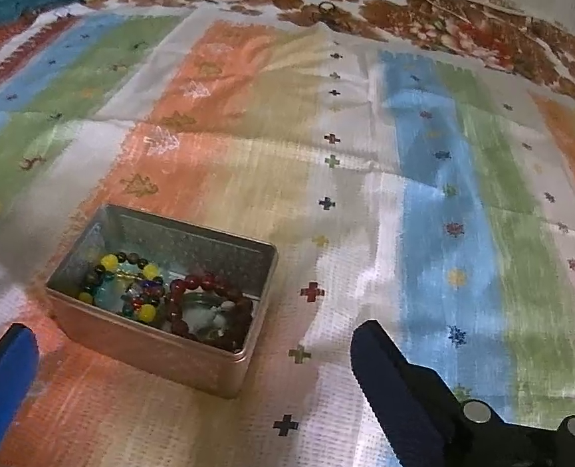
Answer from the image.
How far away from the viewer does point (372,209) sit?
409 millimeters.
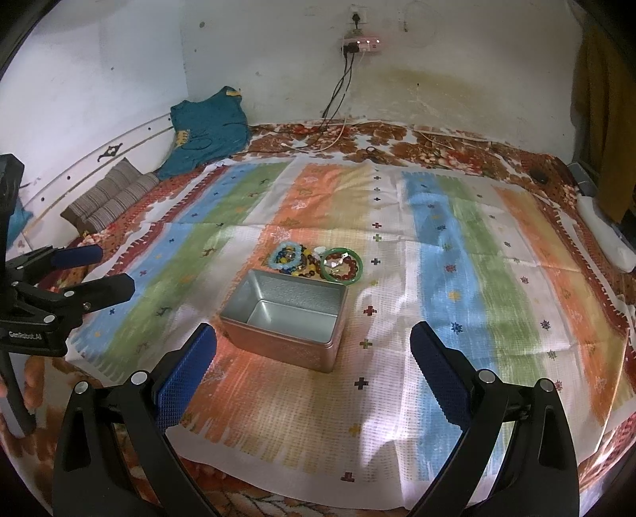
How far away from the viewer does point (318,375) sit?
278 millimeters.
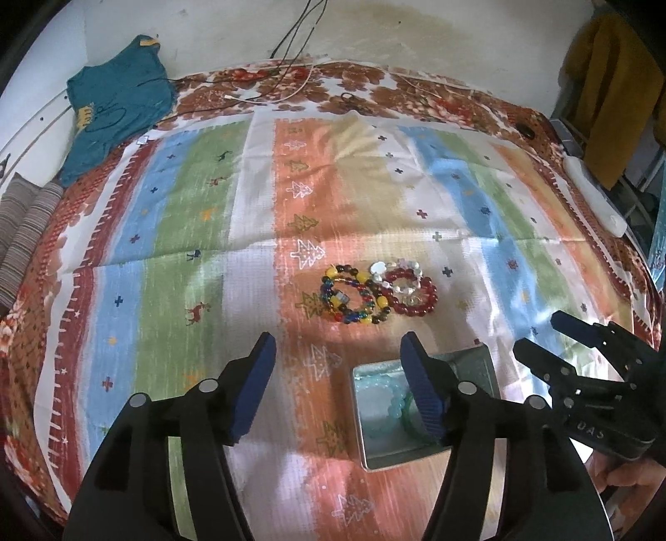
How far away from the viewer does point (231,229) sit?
330 millimeters.
